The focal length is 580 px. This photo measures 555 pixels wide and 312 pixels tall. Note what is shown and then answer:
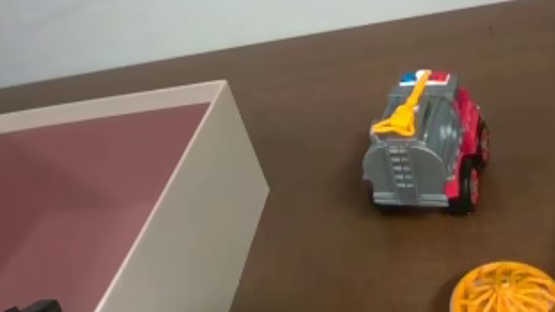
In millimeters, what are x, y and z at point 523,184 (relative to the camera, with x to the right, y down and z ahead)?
(155, 18, 350)

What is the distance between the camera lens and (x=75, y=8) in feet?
2.236

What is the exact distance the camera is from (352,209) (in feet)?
1.252

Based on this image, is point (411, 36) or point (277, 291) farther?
point (411, 36)

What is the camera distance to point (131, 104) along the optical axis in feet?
1.291

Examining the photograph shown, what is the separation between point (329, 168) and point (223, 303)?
0.440 feet

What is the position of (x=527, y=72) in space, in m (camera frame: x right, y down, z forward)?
(0.205, -0.068, 0.451)

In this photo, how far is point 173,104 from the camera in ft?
1.261

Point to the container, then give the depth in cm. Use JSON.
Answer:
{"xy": [168, 300], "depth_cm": 28.4}

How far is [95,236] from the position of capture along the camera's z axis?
0.442 m

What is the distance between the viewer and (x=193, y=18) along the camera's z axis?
658 millimetres

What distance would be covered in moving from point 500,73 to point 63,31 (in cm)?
50.3

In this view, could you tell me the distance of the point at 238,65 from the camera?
0.625 meters

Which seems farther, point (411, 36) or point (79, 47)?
point (79, 47)

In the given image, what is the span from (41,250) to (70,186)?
0.162 ft

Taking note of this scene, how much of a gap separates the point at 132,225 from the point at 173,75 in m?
0.250

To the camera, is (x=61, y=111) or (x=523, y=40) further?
(x=523, y=40)

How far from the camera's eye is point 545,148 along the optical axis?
37.0 centimetres
